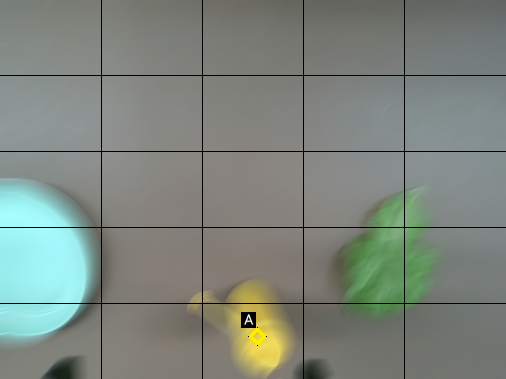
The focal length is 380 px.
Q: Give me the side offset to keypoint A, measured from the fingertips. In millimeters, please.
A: Maybe 51 mm to the right.
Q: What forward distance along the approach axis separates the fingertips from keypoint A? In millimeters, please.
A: Still 183 mm.
